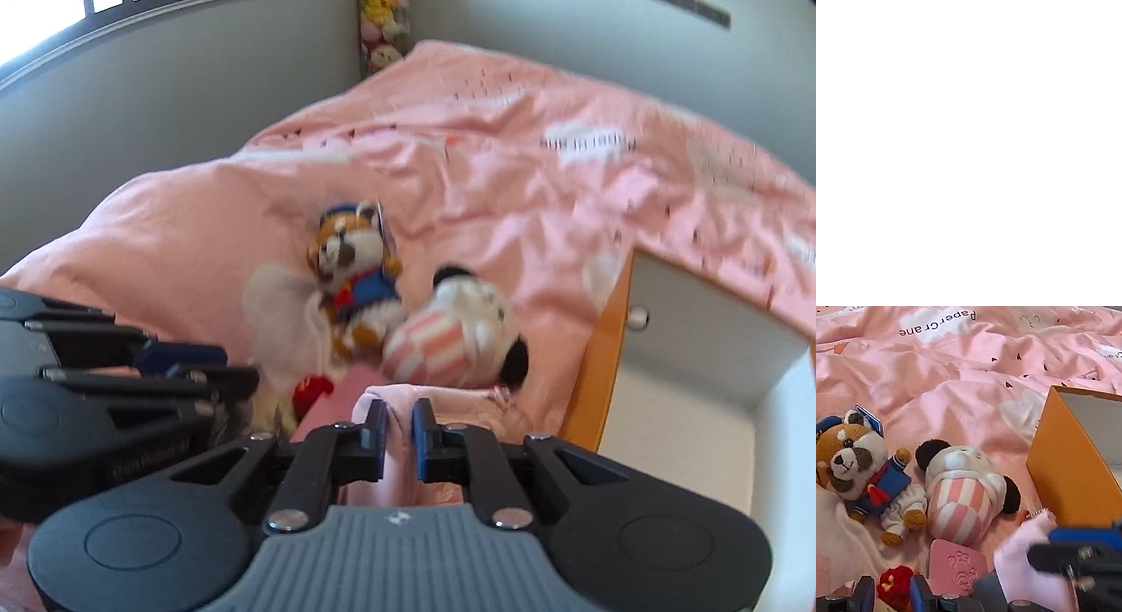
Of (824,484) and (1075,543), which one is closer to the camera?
(1075,543)

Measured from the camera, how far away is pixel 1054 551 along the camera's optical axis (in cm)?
15.6

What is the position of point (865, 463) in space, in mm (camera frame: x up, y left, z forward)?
(-3, 85, 257)

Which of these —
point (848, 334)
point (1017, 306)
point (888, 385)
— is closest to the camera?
point (888, 385)

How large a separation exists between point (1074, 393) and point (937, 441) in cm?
17.5

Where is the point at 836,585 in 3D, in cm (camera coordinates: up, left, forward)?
(-8.6, 8.8, 19.6)

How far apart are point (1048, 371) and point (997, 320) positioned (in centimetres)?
19.9

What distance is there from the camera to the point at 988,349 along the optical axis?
0.620 m

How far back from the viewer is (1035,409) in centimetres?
47.5

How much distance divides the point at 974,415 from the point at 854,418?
0.179 m

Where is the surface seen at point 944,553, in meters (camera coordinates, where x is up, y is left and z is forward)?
(-0.071, 0.018, 0.238)

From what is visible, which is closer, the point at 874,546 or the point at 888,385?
the point at 874,546

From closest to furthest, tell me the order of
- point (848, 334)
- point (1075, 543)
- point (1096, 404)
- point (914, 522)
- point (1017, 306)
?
point (1075, 543), point (914, 522), point (1096, 404), point (848, 334), point (1017, 306)

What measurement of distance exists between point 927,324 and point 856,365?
260 millimetres

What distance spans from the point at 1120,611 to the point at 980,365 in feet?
1.744

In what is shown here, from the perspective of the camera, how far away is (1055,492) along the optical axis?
34.5 centimetres

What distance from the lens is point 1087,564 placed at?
4.86 inches

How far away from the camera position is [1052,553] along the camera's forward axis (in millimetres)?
157

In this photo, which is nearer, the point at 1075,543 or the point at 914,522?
the point at 1075,543

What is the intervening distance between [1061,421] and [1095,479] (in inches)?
3.28

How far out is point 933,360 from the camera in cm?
54.1

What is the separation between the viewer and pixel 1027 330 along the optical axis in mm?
832

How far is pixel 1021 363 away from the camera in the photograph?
625 millimetres
